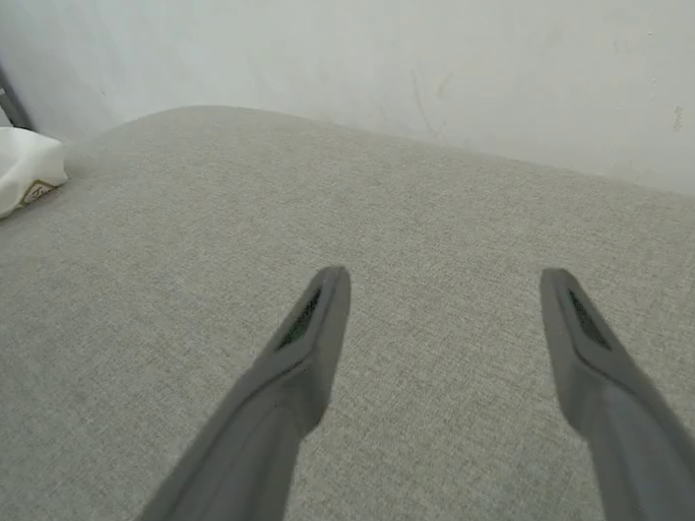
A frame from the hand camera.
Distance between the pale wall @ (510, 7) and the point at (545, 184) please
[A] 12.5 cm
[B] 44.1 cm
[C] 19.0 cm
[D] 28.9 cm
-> C
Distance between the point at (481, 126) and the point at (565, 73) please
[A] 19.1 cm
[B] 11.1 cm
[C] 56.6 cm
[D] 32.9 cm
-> B
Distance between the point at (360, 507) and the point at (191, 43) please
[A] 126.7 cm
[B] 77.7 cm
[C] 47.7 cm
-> B
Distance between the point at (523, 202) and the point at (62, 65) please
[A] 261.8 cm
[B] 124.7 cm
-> B
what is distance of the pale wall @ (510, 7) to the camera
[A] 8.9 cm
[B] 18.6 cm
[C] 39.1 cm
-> C
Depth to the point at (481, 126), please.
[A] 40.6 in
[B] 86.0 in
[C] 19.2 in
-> C
